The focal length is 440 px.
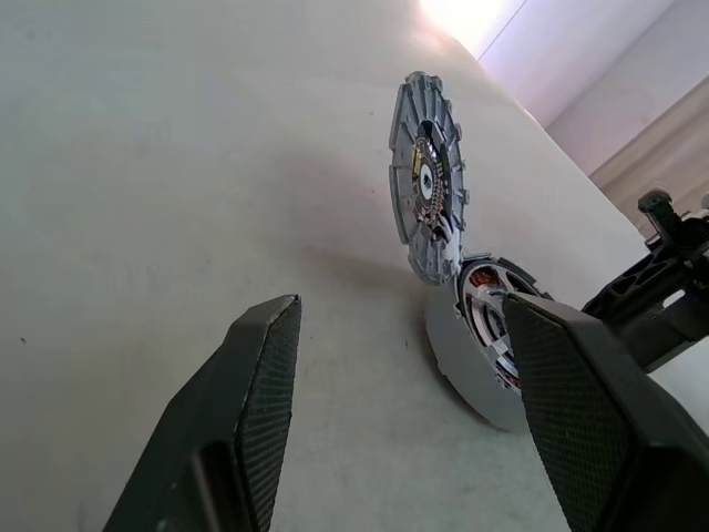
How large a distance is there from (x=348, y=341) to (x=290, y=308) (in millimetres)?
98

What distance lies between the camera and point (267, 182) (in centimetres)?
22.6

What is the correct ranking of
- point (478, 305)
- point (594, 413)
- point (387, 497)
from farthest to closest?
point (478, 305) → point (387, 497) → point (594, 413)

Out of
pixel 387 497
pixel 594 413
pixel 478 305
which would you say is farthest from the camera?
pixel 478 305

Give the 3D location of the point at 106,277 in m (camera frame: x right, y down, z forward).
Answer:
(-0.086, 0.002, 0.147)

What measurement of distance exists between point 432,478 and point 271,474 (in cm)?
11.7

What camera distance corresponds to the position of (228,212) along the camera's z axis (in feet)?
0.648

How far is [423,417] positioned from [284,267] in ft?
0.296

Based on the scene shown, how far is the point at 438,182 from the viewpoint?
0.683ft

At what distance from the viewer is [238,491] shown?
0.063 m

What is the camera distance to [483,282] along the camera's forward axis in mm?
223

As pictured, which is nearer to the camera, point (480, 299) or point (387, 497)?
point (387, 497)

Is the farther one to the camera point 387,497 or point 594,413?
point 387,497

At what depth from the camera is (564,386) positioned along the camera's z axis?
7.5 cm

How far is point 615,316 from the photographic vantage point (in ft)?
0.736

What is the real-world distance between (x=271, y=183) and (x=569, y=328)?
181mm

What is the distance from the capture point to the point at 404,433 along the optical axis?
178mm

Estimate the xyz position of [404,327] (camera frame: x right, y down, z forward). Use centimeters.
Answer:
(2.3, 2.8, 21.8)

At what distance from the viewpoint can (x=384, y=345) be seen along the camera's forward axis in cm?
20.4

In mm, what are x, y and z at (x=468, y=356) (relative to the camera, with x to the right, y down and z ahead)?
(47, 37, 189)

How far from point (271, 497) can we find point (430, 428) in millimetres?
125

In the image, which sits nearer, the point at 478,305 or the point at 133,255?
the point at 133,255

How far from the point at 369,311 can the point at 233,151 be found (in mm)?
110
